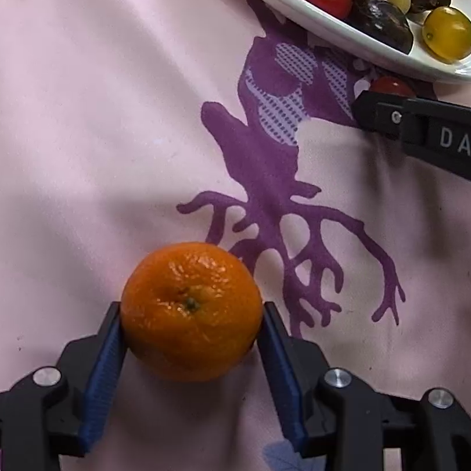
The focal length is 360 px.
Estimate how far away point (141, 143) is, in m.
0.15
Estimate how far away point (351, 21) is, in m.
0.17
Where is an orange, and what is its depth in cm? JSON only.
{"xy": [192, 302], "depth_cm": 9.8}
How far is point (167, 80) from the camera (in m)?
0.16
